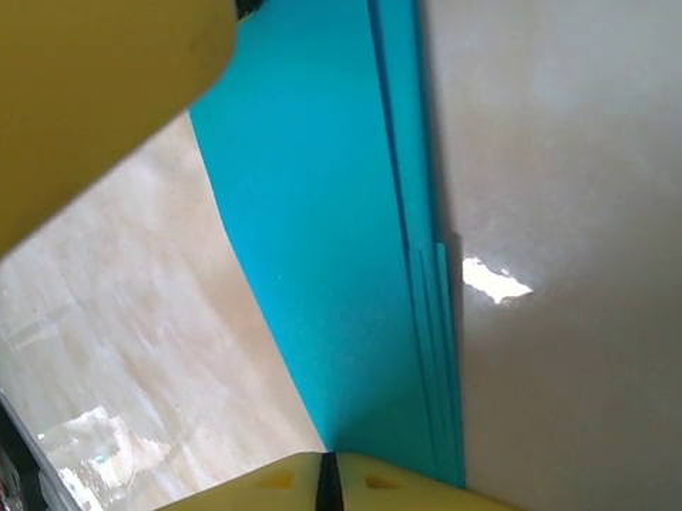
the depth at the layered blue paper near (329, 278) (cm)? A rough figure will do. 8cm
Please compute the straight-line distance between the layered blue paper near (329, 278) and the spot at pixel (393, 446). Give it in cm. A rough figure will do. 3cm
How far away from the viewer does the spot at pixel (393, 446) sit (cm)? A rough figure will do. 8cm
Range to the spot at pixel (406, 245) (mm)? 71mm
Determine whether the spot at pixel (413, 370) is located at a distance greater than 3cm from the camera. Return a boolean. true
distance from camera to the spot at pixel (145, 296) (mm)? 134mm
